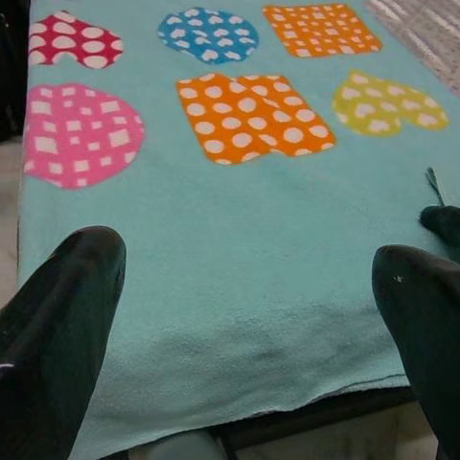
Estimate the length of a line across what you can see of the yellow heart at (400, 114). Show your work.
Real size ~ 12.2 cm
Endpoints: (334, 95), (444, 127)
Apparent size = sqrt((444 - 334)**2 + (127 - 95)**2) = 115 px
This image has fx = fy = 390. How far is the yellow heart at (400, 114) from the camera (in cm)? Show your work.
Distance from the camera = focal length * real size / apparent size = 390 * 12.2 / 115 = 41.4 cm
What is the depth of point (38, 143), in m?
0.342
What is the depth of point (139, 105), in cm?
39.7
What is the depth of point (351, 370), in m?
0.284
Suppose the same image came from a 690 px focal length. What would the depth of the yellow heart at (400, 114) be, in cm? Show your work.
Distance from the camera = focal length * real size / apparent size = 690 * 12.2 / 115 = 73.2 cm
